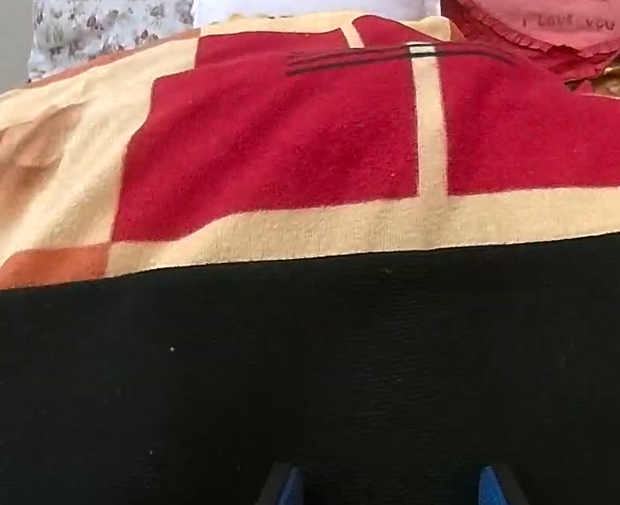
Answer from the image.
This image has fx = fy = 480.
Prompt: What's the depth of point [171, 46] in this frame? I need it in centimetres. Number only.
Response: 38.8

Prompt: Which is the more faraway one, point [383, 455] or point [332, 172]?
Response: point [332, 172]

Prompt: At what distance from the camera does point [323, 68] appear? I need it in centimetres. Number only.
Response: 21.3

